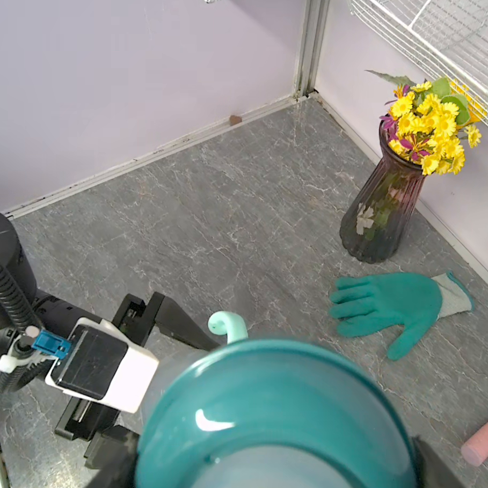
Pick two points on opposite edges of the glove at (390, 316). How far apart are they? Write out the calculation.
Actual size ≈ 21.0 cm
Edge pixels: (340, 321), (471, 309)
Size in pixels = √((471 - 340)² + (321 - 309)²) = 132 px
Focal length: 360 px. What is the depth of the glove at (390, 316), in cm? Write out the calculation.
Distance from the camera = focal length × actual size / size in pixels = 360 × 21.0 / 132 = 57.3 cm
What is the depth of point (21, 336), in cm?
20.2
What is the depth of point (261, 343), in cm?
8.5
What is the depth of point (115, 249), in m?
0.576
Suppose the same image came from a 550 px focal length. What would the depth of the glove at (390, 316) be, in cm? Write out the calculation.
Distance from the camera = focal length × actual size / size in pixels = 550 × 21.0 / 132 = 87.5 cm
